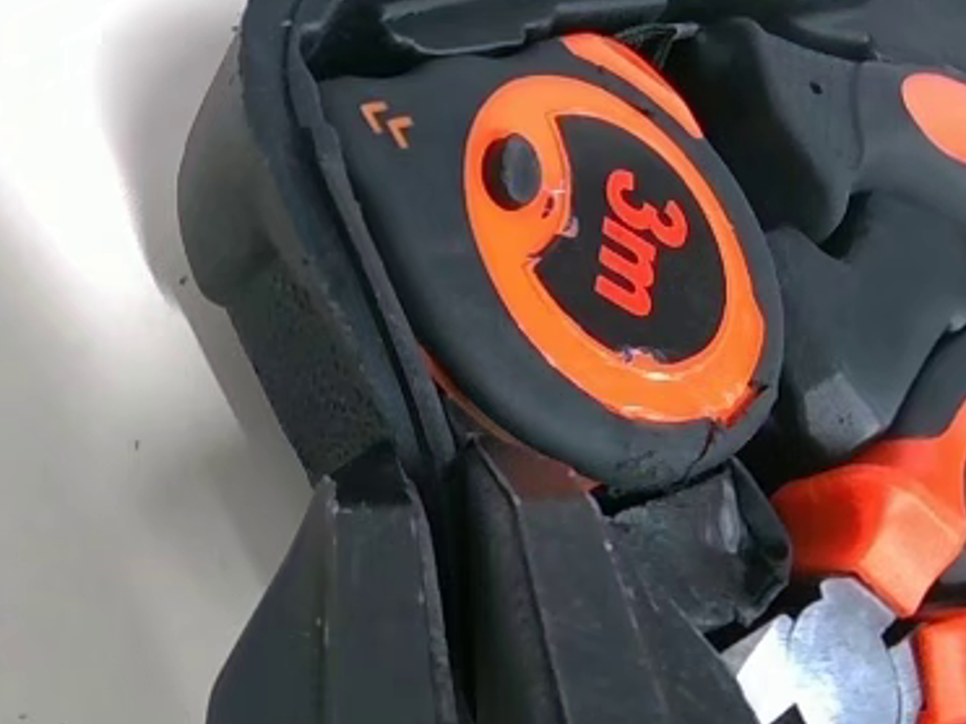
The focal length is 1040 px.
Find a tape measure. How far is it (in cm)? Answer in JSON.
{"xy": [568, 238], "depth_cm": 11.2}
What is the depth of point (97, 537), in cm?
11.6
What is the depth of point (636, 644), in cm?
6.7
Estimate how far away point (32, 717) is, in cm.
10.8
